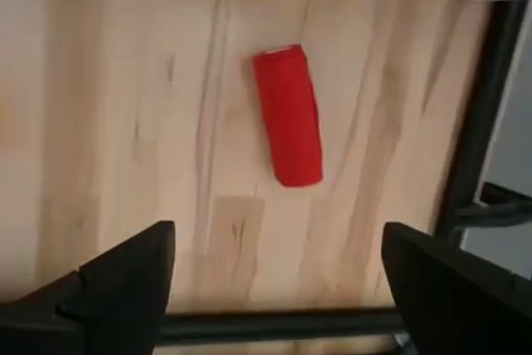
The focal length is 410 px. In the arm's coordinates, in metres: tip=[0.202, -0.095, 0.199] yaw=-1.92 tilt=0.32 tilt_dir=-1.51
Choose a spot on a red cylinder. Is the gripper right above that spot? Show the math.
Red cylinder: pixel (290, 118)
Spot straight below the gripper: (175, 130)
Gap right in the picture ≈ 0.082 m
Gap up in the picture ≈ 0.010 m
Picture right, in the arm's axes = (cos(yaw), sin(yaw)) = (cos(-1.92), sin(-1.92)) = (-0.342, -0.940)
Picture up, in the arm's axes = (-sin(yaw), cos(yaw)) = (0.940, -0.342)
Move = gap right * picture right + gap up * picture up = 0.082 * (-0.342, -0.940) + 0.010 * (0.940, -0.342) = (-0.019, -0.081) m
Goal = tip + move = (0.202, -0.095) + (-0.019, -0.081) = (0.183, -0.176) m
Distance to move = sqrt((-0.019)^2 + (-0.081)^2) = 0.083 m
Lined up (within 0.02 m)? 0.083 >= 0.02, so no
